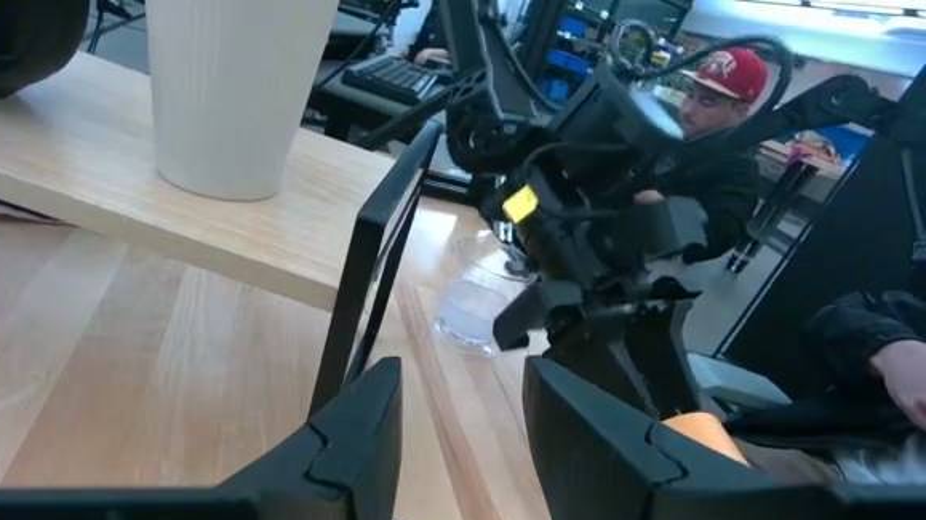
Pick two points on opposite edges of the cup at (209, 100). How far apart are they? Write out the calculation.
Actual span: about 6.1 cm
Endpoints: (154, 100), (306, 100)
Apparent span = 306 - 154 = 152 px
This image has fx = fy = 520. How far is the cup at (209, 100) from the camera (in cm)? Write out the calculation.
Distance = focal length * actual span / apparent span = 520 * 6.1 / 152 = 20.9 cm
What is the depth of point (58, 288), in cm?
37.0
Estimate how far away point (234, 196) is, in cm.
23.1
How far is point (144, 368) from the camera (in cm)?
33.2
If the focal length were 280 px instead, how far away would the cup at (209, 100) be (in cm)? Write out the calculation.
Distance = focal length * actual span / apparent span = 280 * 6.1 / 152 = 11.2 cm
